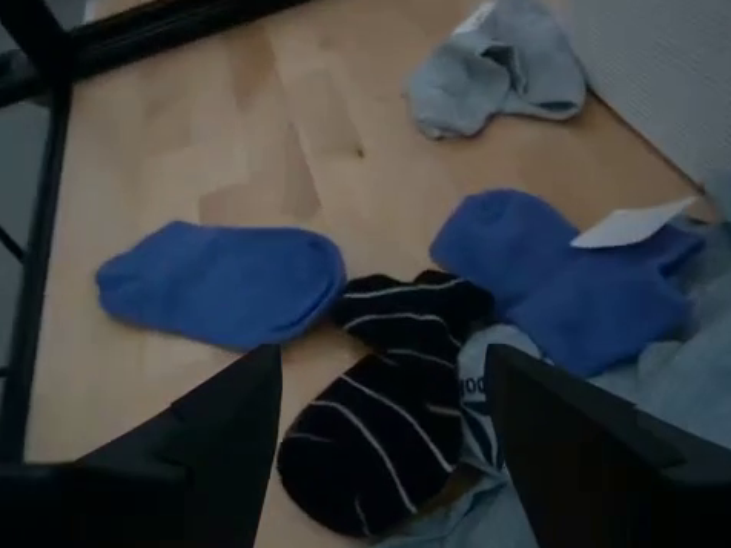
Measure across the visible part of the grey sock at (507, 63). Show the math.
True span: about 11.5 cm
Endpoints: (410, 81), (571, 52)
Span in the image = sqrt((571 - 410)^2 + (81 - 52)^2) = 164 px
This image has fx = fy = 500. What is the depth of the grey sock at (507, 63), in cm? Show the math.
Depth = focal length * true span / span in the image = 500 * 11.5 / 164 = 35.1 cm
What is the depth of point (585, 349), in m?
0.195
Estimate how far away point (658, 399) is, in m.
0.168
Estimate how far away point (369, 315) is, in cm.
25.9
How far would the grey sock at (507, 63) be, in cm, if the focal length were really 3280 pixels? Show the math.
Depth = focal length * true span / span in the image = 3280 * 11.5 / 164 = 230.0 cm
